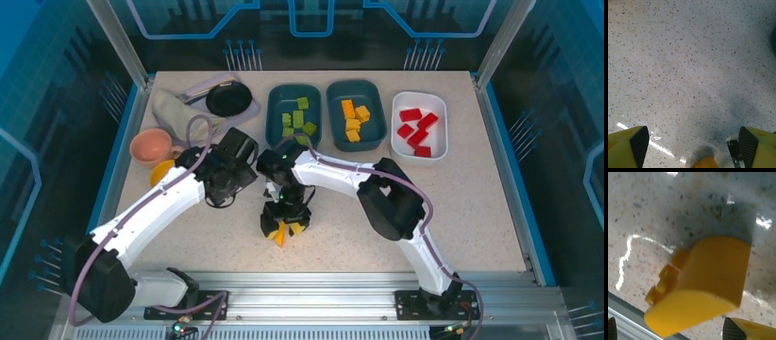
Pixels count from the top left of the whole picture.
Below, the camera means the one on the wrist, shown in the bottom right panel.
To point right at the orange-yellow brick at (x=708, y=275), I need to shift 14 mm to the right and 38 mm up.
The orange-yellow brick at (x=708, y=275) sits 66 mm from the camera.
